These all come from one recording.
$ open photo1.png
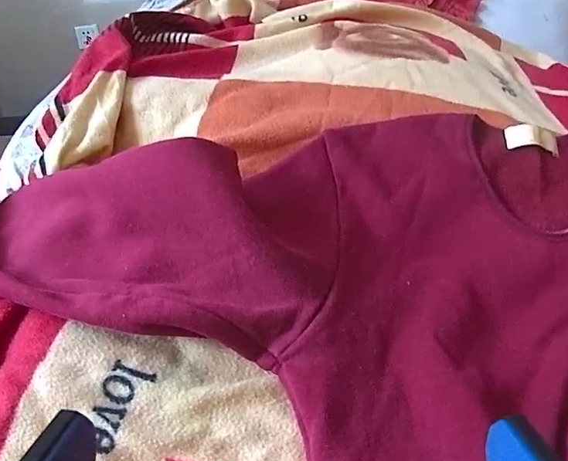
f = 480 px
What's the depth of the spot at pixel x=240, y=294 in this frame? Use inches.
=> 9.6 inches
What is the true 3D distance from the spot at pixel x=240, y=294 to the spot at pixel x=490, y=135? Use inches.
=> 9.1 inches
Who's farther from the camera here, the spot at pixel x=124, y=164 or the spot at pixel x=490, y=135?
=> the spot at pixel x=490, y=135
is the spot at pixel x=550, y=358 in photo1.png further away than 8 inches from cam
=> yes
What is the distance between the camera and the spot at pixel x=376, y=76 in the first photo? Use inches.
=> 15.7 inches
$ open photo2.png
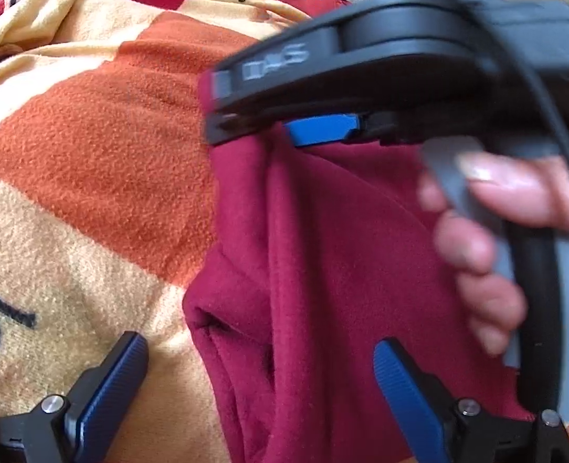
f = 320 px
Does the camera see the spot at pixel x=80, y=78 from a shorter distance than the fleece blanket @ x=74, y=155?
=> no
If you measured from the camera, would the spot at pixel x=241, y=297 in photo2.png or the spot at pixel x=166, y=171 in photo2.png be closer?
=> the spot at pixel x=241, y=297 in photo2.png
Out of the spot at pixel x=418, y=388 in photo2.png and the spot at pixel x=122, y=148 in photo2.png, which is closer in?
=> the spot at pixel x=418, y=388 in photo2.png
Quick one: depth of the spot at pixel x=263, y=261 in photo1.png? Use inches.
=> 9.6 inches
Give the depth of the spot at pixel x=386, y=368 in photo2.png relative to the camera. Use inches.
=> 3.9 inches
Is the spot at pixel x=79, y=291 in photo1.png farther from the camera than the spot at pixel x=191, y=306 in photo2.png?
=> yes
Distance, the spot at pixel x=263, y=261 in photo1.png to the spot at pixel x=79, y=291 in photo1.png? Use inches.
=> 4.1 inches
